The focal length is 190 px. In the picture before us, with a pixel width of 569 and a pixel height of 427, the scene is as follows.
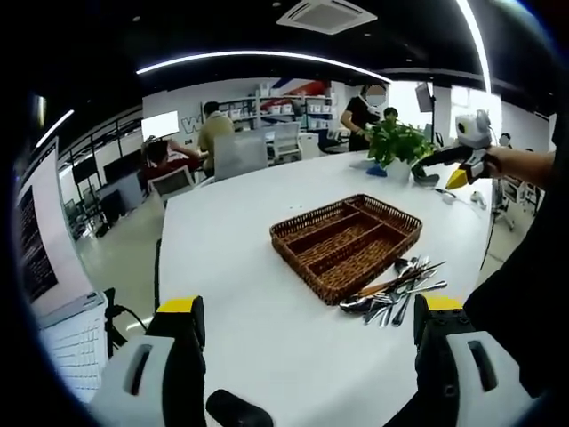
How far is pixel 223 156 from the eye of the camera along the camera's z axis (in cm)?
143.9

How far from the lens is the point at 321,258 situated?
0.39 meters

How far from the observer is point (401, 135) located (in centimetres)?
71.2

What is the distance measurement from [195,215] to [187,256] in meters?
0.26

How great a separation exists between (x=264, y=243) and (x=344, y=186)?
49.6 centimetres

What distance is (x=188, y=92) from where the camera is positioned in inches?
152.00

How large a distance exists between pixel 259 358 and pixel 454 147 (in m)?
0.54

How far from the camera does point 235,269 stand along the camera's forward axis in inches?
16.17

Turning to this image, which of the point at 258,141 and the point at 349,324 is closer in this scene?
the point at 349,324

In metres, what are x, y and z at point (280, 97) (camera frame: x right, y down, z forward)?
(-0.710, -4.040, 5.320)

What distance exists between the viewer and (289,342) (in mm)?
256

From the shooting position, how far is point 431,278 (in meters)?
0.34

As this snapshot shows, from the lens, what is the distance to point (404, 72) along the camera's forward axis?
364.6 centimetres

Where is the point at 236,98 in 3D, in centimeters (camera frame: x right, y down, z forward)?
(-205.6, -374.1, 472.7)

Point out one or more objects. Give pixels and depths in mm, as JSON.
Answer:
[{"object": "potted plant", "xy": [396, 142], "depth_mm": 743}, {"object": "white bench", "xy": [232, 258], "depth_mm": 444}]

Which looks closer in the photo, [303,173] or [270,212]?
[270,212]

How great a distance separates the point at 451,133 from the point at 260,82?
19.294 ft

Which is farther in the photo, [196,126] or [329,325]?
[196,126]
